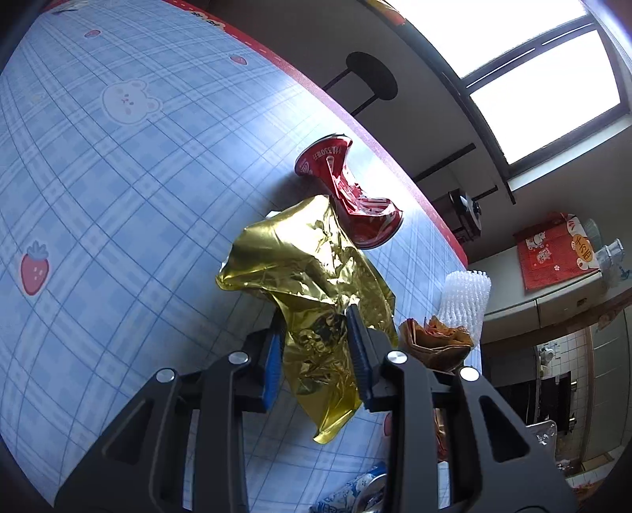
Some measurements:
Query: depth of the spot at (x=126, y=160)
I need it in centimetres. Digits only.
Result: 11.9
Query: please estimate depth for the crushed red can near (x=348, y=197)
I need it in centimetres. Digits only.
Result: 15.8
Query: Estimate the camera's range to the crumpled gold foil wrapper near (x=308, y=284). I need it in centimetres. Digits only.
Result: 10.4
